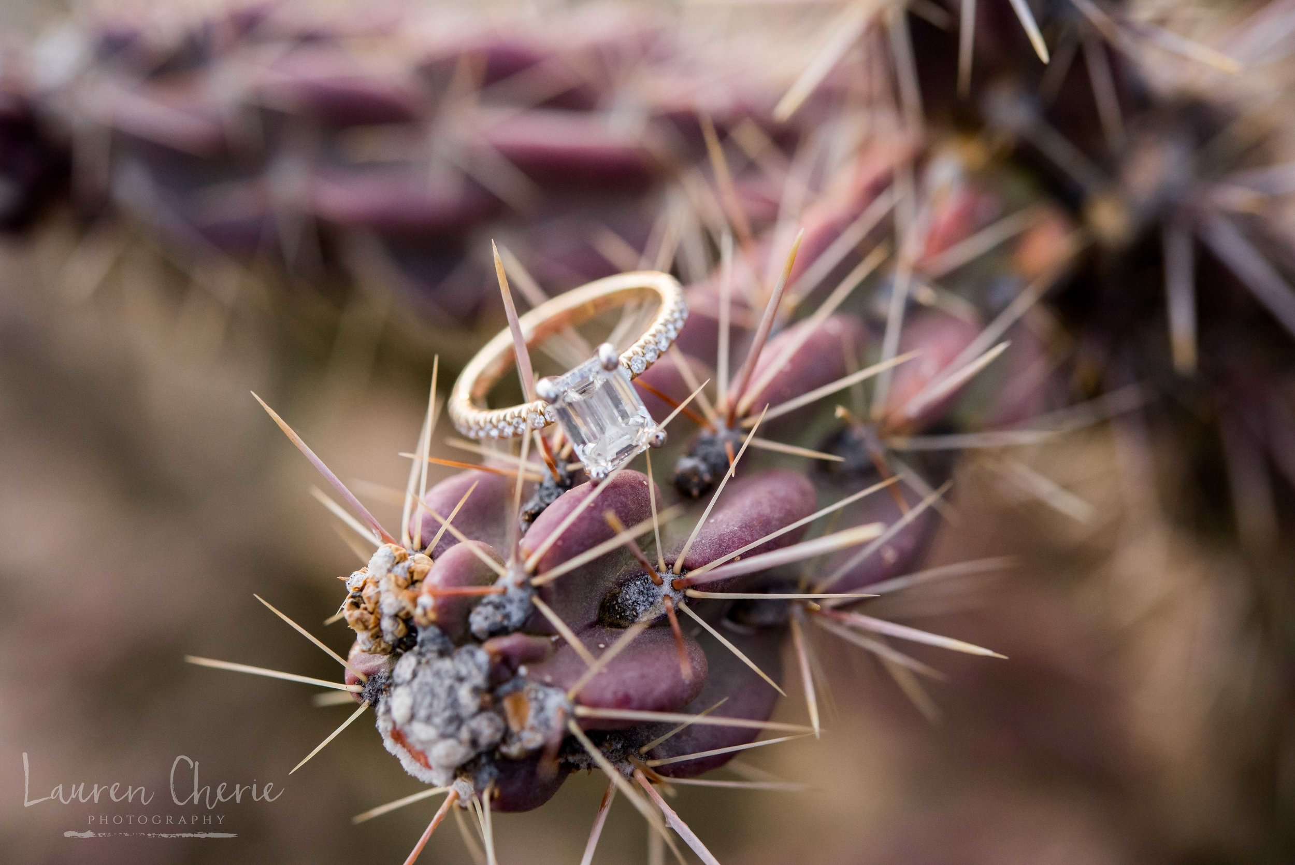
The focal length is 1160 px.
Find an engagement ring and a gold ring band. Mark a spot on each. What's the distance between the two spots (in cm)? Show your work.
Engagement ring: at (587, 385), depth ≈ 8.6 cm
Gold ring band: at (549, 325), depth ≈ 10.7 cm
Offset in the image plane ≈ 0.8 cm
Depth offset = 10.7 − 8.6 = 2.1 cm
Straight-line distance = √(offset in the image plane² + depth offset²) = √(0.8² + 2.1²) = 2.2 cm
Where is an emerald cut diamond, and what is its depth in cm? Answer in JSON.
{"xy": [601, 416], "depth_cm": 8.5}
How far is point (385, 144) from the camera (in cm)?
14.9
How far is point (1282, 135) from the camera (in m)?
0.14
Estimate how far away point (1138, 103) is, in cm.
13.2
